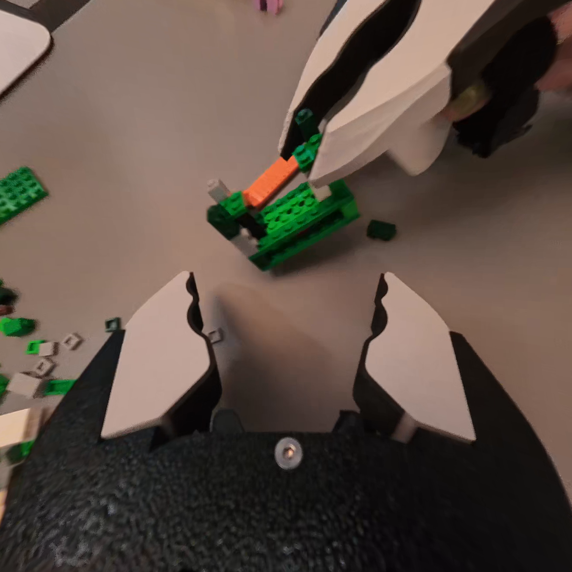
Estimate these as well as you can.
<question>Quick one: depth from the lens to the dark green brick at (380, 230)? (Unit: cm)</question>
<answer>15.8 centimetres, roughly.</answer>
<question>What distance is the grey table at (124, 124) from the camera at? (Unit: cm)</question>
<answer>The grey table at (124, 124) sits about 19.8 centimetres away.</answer>
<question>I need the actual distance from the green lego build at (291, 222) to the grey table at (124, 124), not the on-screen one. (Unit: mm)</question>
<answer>roughly 184 millimetres</answer>
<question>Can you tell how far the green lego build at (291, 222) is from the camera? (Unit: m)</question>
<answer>Somewhere near 0.126 metres.</answer>
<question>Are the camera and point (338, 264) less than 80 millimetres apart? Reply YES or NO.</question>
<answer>NO</answer>
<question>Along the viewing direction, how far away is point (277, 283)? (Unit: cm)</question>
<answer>15.8 centimetres, roughly.</answer>
